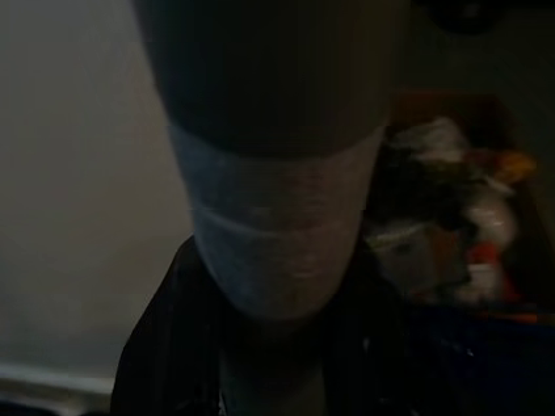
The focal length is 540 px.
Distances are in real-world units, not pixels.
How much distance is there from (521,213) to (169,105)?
0.861 metres

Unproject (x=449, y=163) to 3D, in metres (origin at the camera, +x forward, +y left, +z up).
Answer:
(0.874, -0.274, 0.073)

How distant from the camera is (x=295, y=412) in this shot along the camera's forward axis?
94mm

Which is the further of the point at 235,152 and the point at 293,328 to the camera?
the point at 293,328

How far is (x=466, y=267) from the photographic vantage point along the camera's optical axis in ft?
2.582

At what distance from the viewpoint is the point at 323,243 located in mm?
63

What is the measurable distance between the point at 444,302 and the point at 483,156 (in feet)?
0.890

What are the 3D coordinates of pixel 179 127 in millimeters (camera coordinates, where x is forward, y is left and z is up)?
(57, 11, 9)

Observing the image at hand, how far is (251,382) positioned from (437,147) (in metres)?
0.856

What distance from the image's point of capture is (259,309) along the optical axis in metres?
0.072

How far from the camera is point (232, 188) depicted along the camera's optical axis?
0.188 ft

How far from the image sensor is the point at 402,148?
0.892m

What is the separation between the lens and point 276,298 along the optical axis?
70 millimetres

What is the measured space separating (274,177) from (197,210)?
0.041ft

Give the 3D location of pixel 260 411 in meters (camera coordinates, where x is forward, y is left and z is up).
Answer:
(0.093, 0.003, -0.035)

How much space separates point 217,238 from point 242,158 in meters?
0.013

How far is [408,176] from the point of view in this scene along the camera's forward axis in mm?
838

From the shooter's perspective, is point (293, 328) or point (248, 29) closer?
point (248, 29)

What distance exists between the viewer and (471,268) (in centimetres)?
78.7
